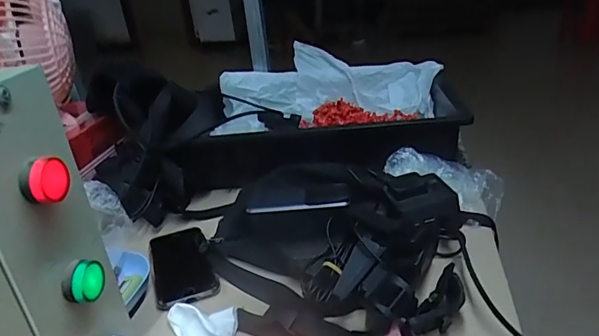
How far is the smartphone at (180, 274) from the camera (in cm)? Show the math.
Edge pixels: (169, 233), (191, 302)
Actual span across the view ≈ 8.5 cm
Span in pixels = √((191 - 169)² + (302 - 233)²) = 72 px
Focal length ≈ 460 px
Distance = focal length × actual span / span in pixels = 460 × 8.5 / 72 = 54.3 cm
